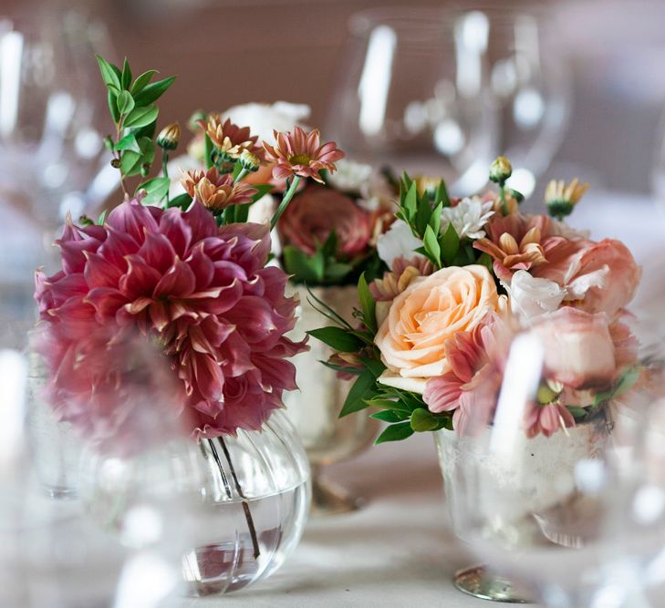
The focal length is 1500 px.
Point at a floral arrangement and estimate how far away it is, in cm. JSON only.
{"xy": [178, 271], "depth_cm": 66.4}
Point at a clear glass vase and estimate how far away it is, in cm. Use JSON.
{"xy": [208, 502], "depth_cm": 71.0}
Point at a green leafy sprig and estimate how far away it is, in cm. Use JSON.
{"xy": [371, 369], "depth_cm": 75.4}
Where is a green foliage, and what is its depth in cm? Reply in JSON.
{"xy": [133, 122], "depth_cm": 73.6}
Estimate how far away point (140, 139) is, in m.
0.74
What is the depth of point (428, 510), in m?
0.86
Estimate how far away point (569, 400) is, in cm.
63.5
